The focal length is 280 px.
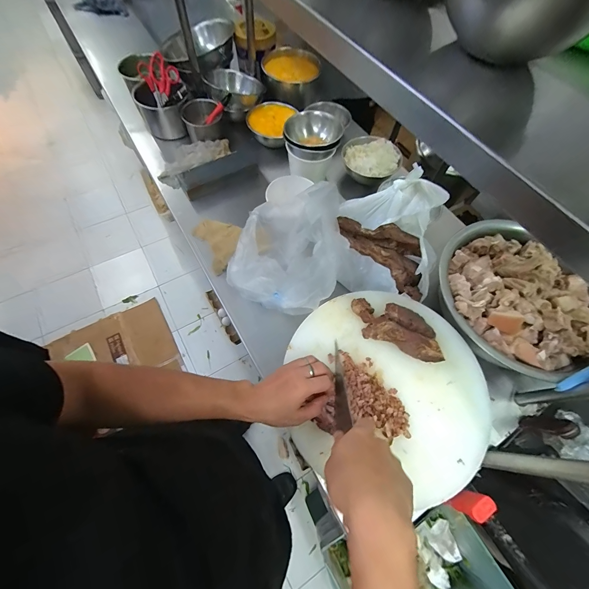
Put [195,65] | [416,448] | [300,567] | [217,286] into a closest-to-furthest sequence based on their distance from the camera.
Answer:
[416,448], [217,286], [195,65], [300,567]

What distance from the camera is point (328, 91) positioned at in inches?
45.11

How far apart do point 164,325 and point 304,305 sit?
4.532ft

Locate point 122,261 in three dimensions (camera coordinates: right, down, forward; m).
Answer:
(-1.065, -0.207, 1.751)

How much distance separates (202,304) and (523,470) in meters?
1.483

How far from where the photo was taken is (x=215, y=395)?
1.321 ft

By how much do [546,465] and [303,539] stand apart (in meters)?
1.163

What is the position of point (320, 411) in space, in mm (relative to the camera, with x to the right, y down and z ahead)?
(41, 185, 448)

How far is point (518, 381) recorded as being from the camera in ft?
2.045

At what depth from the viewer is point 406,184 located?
63.6 centimetres

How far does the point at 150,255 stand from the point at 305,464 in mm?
1511

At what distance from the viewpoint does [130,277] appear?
179.0 cm

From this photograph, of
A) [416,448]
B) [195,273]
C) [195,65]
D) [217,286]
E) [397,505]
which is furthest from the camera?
[195,273]

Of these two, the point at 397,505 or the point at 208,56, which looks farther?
the point at 208,56

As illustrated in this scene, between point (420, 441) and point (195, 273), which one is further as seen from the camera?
point (195, 273)

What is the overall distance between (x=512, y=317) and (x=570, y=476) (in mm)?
287

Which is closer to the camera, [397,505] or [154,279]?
[397,505]

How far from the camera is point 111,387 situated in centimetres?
34.3

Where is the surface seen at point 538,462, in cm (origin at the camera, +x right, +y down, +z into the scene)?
(31.9, 21.9, 36.9)

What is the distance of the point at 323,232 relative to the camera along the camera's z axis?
0.598 meters

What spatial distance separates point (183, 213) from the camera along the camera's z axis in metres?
0.807

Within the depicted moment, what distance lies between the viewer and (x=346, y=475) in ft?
0.910

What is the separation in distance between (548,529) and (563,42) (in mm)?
813
